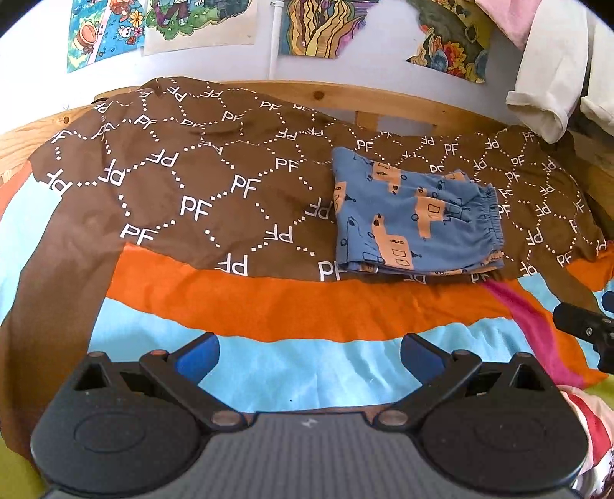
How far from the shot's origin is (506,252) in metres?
0.340

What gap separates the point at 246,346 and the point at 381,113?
527mm

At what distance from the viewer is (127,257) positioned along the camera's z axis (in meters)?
0.197

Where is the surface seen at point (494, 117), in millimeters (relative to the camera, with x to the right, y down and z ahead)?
(502, -406, 577)

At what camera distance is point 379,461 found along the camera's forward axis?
46mm

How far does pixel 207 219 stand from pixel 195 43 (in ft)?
1.569

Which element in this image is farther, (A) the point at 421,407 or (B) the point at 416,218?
(B) the point at 416,218

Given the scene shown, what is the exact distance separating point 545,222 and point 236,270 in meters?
0.461

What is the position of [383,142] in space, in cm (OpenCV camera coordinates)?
(14.0, -23.8, 49.9)

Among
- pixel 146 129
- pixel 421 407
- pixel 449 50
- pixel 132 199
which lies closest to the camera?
pixel 421 407

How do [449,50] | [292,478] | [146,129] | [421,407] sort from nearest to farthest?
1. [292,478]
2. [421,407]
3. [146,129]
4. [449,50]

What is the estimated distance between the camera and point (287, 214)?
331 millimetres

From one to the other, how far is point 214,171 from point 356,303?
0.207 m

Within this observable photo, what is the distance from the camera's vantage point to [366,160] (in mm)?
377

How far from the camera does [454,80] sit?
525 millimetres

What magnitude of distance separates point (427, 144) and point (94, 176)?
57.4 centimetres

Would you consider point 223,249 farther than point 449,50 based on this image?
No

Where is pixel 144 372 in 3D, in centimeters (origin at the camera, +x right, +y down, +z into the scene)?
(-5.6, 3.5, 7.9)

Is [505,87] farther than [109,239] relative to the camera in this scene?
Yes

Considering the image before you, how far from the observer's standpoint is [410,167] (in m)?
0.476

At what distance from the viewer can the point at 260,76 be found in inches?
19.79

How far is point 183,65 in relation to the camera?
1.499 feet

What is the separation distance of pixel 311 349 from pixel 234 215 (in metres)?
0.165
